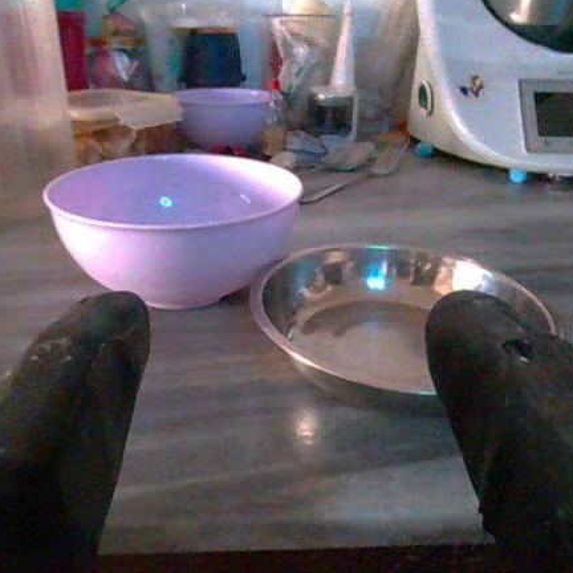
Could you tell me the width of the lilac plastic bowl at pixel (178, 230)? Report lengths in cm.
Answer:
12 cm or so.
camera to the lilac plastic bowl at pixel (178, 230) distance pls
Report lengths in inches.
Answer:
10 in or so.
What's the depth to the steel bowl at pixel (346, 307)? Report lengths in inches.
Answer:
11 in from the camera.
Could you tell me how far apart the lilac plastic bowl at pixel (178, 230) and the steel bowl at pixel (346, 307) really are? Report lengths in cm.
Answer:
Around 10 cm, point to point.
